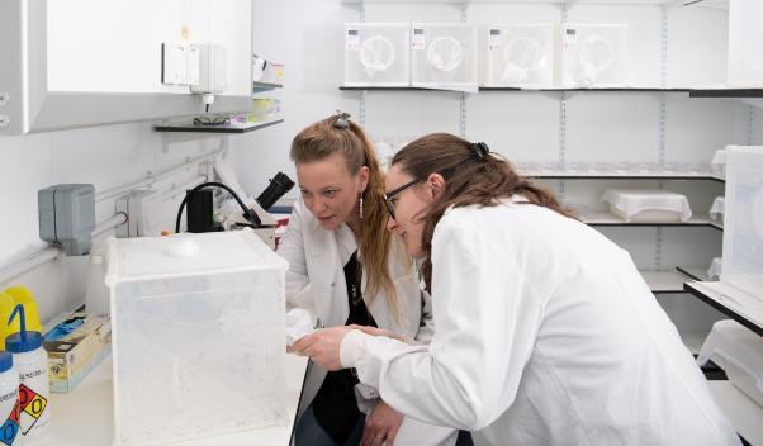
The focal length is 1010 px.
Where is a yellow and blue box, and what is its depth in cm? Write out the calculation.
Location: (76, 349)
Opposite edges: (51, 390), (99, 314)
Size in pixels = √((99 − 51)² + (390 − 314)²) = 90 px
Physical size ≈ 17.3 cm
Depth = focal length × physical size ÷ size in pixels = 1010 × 17.3 ÷ 90 = 194.1 cm
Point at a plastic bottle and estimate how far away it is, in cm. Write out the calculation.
Location: (31, 378)
Opposite edges: (19, 304), (37, 437)
Size in pixels = √((37 − 19)² + (437 − 304)²) = 134 px
Physical size ≈ 22.7 cm
Depth = focal length × physical size ÷ size in pixels = 1010 × 22.7 ÷ 134 = 171.1 cm
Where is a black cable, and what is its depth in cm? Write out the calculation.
Location: (230, 190)
Opposite edges: (181, 202), (259, 217)
Size in pixels = √((259 − 181)² + (217 − 202)²) = 79 px
Physical size ≈ 22.5 cm
Depth = focal length × physical size ÷ size in pixels = 1010 × 22.5 ÷ 79 = 287.7 cm
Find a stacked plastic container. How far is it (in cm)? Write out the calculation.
Location: (648, 205)
Opposite edges: (602, 199), (691, 210)
Size in pixels = √((691 − 602)² + (210 − 199)²) = 90 px
Physical size ≈ 34.3 cm
Depth = focal length × physical size ÷ size in pixels = 1010 × 34.3 ÷ 90 = 384.9 cm
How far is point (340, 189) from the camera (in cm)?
232.1
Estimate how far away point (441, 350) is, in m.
1.711
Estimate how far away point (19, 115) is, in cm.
148.0
